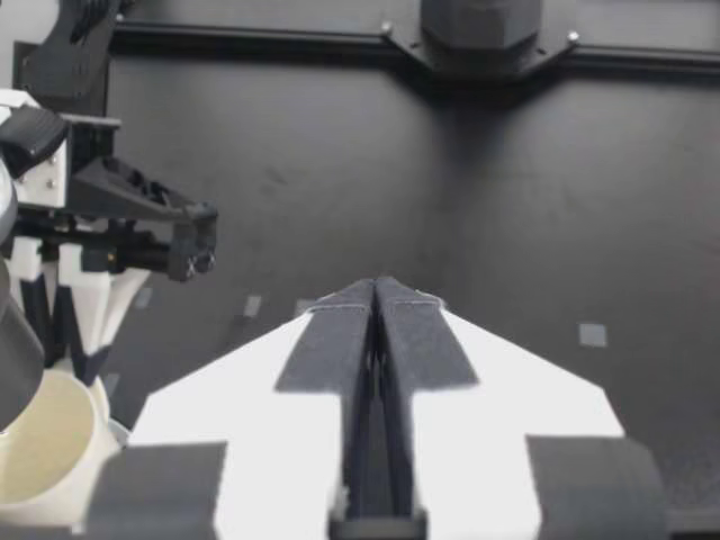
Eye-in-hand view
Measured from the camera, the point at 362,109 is 65.4 cm away.
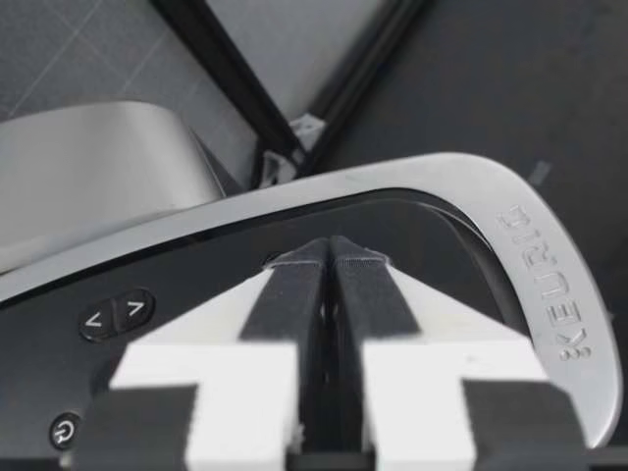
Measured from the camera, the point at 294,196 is 15.6 cm away.
